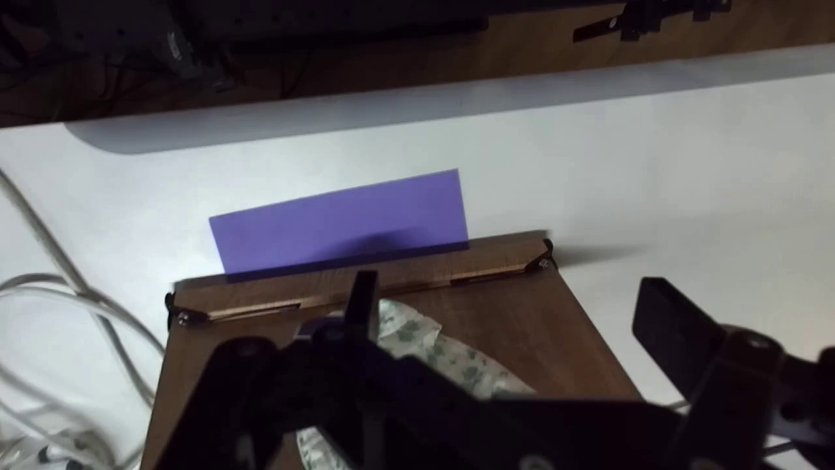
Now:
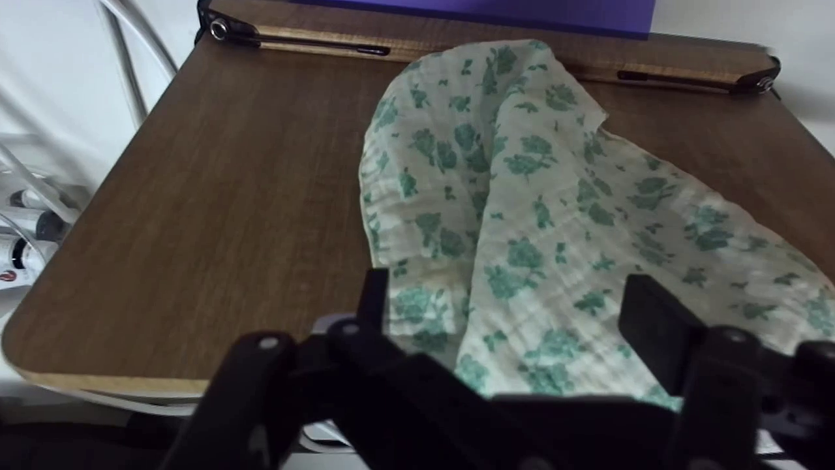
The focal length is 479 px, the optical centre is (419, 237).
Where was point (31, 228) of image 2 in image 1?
out of view
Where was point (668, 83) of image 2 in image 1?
[483, 278]
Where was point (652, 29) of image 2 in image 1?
[470, 236]
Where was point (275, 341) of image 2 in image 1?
on the gripper
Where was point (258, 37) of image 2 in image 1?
[211, 319]
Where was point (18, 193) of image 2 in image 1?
[43, 451]
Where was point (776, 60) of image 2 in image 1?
[549, 243]
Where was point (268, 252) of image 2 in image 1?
out of view
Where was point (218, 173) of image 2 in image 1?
hidden
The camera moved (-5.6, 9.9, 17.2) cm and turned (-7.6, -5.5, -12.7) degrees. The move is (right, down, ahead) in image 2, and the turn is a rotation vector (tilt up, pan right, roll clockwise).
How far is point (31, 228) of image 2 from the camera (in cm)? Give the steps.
Match in image 1: out of view, so can't triangulate
Estimated depth ~ 34.6 cm
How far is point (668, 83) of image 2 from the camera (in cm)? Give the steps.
Match in image 1: (483, 278)
Lens distortion: small
Corrected for the turn = (483, 278) rotated by (7.6, 5.5, 12.7) degrees = (526, 233)
Parallax in y = 233 - 83 = 150 px
Pixels from centre = 233 - 237 = -4 px
Depth = (focal length * move down - pixels from centre * move ahead) / parallax = (479 * 9.9 - (-4) * 17.2) / 150 = (4742.1 - (-68.8)) / 150 = 4810.9 / 150 = 32.1 cm
